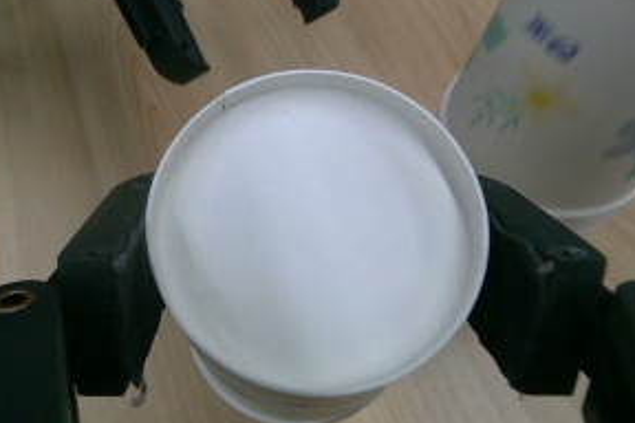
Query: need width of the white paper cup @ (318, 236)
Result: 5.4 centimeters
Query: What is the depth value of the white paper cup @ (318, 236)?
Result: 7.9 centimeters
